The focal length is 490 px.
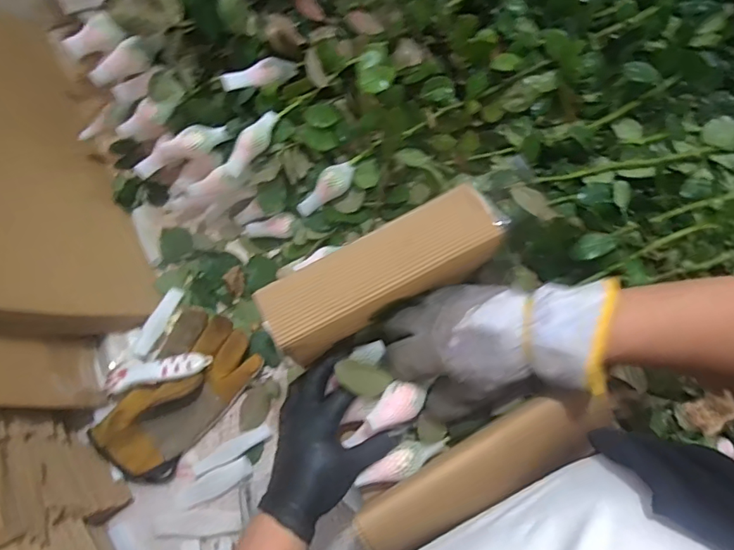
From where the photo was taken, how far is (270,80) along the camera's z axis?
1.905 ft

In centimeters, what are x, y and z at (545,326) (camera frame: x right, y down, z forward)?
(13.0, 3.8, 34.8)

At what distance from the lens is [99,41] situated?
1.816 ft

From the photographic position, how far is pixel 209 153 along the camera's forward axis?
0.610 m

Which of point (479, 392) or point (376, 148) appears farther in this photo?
point (376, 148)

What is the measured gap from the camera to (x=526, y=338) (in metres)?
0.359

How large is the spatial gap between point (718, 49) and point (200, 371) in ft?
2.651

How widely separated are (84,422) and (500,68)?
66.3 cm

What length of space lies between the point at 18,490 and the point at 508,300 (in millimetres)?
462

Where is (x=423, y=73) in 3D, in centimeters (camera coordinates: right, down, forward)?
(7.3, -25.7, 62.5)

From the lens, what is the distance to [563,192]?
63.3cm

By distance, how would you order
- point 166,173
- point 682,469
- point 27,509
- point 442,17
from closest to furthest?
point 682,469 → point 27,509 → point 442,17 → point 166,173

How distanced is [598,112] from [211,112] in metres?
0.506

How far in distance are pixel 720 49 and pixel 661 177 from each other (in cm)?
24.3

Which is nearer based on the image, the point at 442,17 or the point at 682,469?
the point at 682,469

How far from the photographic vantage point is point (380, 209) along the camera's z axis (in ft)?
1.973

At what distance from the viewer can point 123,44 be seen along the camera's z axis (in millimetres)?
554

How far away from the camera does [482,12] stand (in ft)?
2.155

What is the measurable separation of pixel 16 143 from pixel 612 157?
2.594ft

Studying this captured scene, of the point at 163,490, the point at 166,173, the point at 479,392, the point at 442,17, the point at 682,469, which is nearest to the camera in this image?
the point at 682,469

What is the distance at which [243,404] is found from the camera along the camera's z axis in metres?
0.571

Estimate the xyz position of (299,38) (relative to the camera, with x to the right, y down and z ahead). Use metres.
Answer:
(-0.077, -0.271, 0.566)
